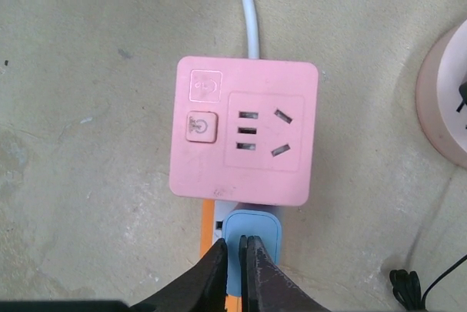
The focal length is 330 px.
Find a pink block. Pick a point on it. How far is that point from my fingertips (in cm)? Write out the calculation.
Where the fingertips would meet: at (239, 242), depth ≈ 14.8 cm
Pink block: at (251, 167), depth ≈ 13.5 cm
Ahead = object depth − fingertip depth = 13.5 − 14.8 = -1.3 cm
Right of the fingertips ≈ 0.5 cm
Down from the fingertips ≈ -3.2 cm
Straight-line distance = √(ahead² + right² + down²) = √((-1.3)² + 0.5² + (-3.2)²) = 3.5 cm
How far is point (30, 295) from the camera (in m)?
0.243
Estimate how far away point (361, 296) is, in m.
0.228
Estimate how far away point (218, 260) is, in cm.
11.0
